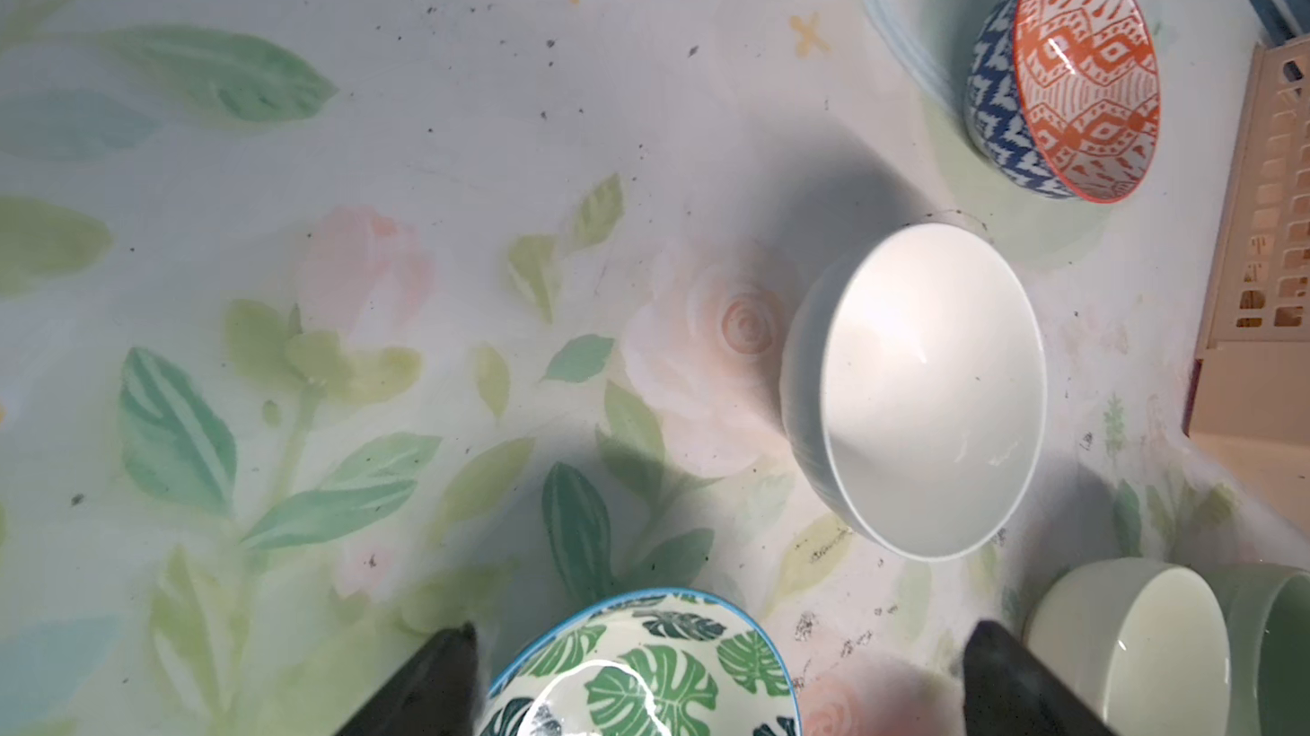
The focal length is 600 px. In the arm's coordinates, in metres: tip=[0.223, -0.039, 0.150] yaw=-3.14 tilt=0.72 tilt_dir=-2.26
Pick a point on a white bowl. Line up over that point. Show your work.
White bowl: pixel (1123, 600)
Where the gripper would land: (527, 462)
Gap right in the picture ~ 0.268 m
Gap up in the picture ~ -0.076 m
Picture right, in the arm's axes = (cos(yaw), sin(yaw)) = (cos(-3.14), sin(-3.14)) = (-1.000, -0.002)
Picture up, in the arm's axes = (-sin(yaw), cos(yaw)) = (0.002, -1.000)
Move = gap right * picture right + gap up * picture up = 0.268 * (-1.000, -0.002) + (-0.076) * (0.002, -1.000) = (-0.268, 0.075) m
Goal = tip + move = (0.223, -0.039) + (-0.268, 0.075) = (-0.045, 0.036) m
Length of the move = sqrt((-0.268)**2 + 0.075**2) = 0.278 m
Lined up to begin with (within 0.02 m)? 0.278 >= 0.02, so no
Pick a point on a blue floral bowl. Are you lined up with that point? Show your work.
Blue floral bowl: pixel (650, 696)
Where the gripper would land: (527, 462)
Gap right in the picture ~ 0.045 m
Gap up in the picture ~ -0.083 m
Picture right, in the arm's axes = (cos(yaw), sin(yaw)) = (cos(-3.14), sin(-3.14)) = (-1.000, -0.002)
Picture up, in the arm's axes = (-sin(yaw), cos(yaw)) = (0.002, -1.000)
Move = gap right * picture right + gap up * picture up = 0.045 * (-1.000, -0.002) + (-0.083) * (0.002, -1.000) = (-0.045, 0.083) m
Goal = tip + move = (0.223, -0.039) + (-0.045, 0.083) = (0.178, 0.044) m
Length of the move = sqrt((-0.045)**2 + 0.083**2) = 0.094 m
Lined up (within 0.02 m)? 0.094 >= 0.02, so no
